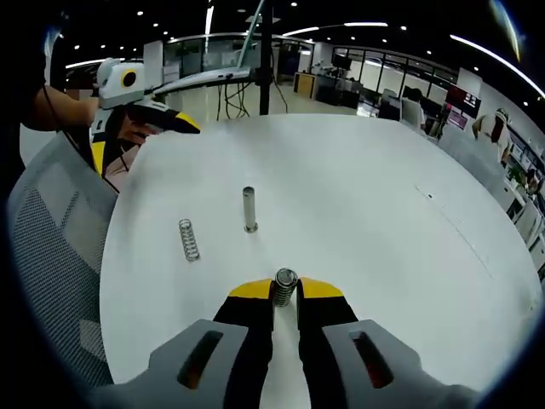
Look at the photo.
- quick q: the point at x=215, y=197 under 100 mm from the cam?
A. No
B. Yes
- A
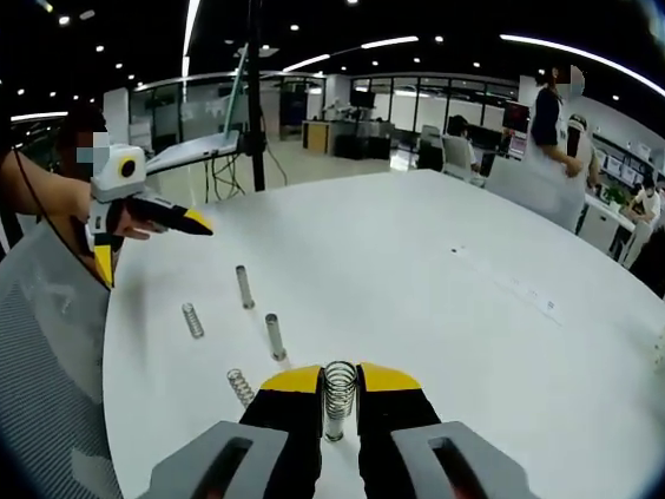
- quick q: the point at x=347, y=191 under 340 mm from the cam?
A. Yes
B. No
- B
